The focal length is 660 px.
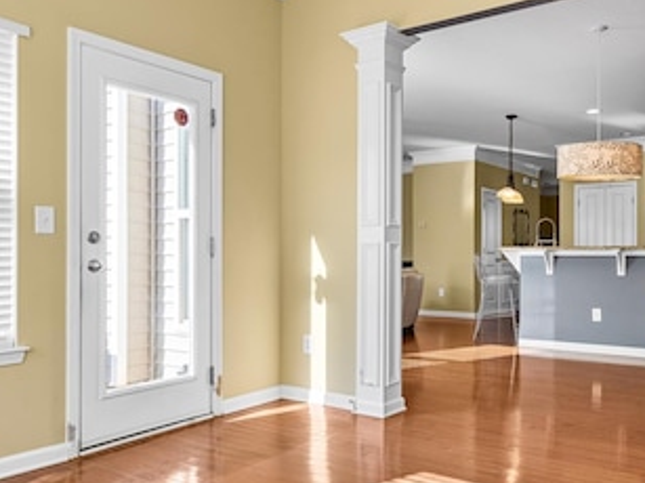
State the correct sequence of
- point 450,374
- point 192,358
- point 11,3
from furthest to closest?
point 450,374
point 192,358
point 11,3

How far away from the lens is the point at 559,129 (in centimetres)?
854

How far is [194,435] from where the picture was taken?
3.76m

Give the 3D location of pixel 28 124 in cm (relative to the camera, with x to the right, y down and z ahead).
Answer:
(-135, -54, 328)

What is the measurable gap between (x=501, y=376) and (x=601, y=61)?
290cm

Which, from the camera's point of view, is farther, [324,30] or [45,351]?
[324,30]

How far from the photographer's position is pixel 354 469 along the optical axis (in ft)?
10.2

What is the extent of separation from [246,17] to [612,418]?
11.2 feet

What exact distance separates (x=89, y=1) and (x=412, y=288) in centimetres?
524

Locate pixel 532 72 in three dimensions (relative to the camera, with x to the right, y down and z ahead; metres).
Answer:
(1.97, -1.58, 6.02)

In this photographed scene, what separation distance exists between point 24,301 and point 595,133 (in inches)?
306

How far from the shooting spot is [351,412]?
4176 mm

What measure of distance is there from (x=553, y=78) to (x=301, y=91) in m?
2.94

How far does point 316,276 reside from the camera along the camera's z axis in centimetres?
446

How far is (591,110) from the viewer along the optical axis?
7391 millimetres

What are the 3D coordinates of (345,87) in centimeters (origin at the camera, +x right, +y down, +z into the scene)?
(17, -100, 432)

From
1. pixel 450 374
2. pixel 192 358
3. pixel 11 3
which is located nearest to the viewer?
pixel 11 3

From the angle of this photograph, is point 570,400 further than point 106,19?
Yes

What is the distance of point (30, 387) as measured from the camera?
3.28 metres

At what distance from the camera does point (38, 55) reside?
3.32 meters

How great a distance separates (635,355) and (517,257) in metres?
1.56

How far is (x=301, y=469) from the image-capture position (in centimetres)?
314

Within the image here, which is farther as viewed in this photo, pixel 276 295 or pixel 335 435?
pixel 276 295
